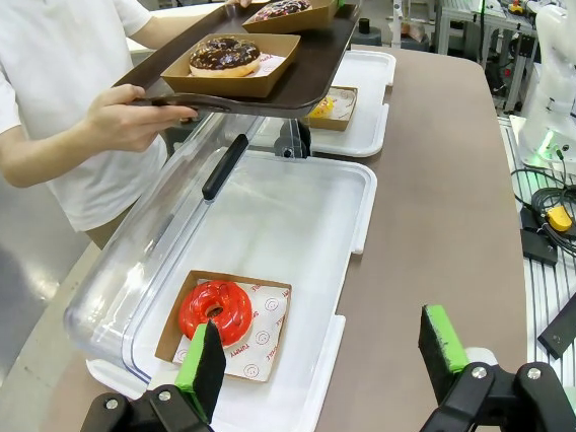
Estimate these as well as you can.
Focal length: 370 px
**Estimate depth: the surface at x=48, y=33. (Unit: mm)**
454

**Estimate depth: the surface at x=26, y=211. (Unit: mm)**
1906

**Estimate depth: the surface at x=28, y=210. (Unit: mm)**
1912

**Estimate depth: the surface at x=281, y=360. (Unit: mm)**
417

**Estimate depth: the surface at x=305, y=52. (Unit: mm)**
479

**Estimate depth: the surface at x=246, y=161. (Unit: mm)**
652

**How far from the camera would you say the surface at x=420, y=120 is? (Unit: mm)**
728

**Distance, the surface at x=281, y=360 to the surface at x=246, y=161? (Unit: mm)**
364

